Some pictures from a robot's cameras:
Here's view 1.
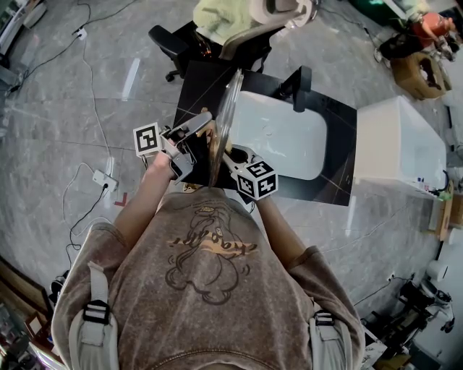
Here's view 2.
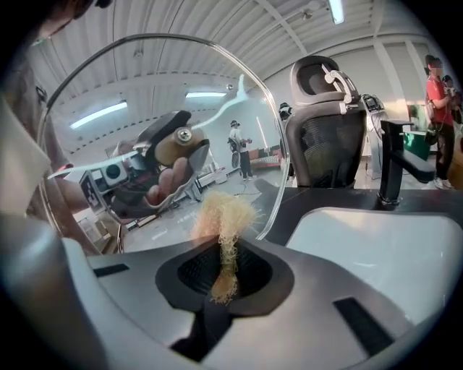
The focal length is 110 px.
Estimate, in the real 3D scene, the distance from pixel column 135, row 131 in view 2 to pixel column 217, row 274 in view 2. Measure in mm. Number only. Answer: 4054
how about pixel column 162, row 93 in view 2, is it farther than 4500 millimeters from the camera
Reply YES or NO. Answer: NO
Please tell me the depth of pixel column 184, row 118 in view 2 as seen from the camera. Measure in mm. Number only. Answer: 115
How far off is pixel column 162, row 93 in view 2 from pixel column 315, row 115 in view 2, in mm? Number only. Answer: 3158
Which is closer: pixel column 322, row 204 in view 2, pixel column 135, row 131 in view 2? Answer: pixel column 322, row 204 in view 2
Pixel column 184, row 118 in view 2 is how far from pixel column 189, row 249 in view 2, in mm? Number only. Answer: 137
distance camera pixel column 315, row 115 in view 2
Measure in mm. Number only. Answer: 234
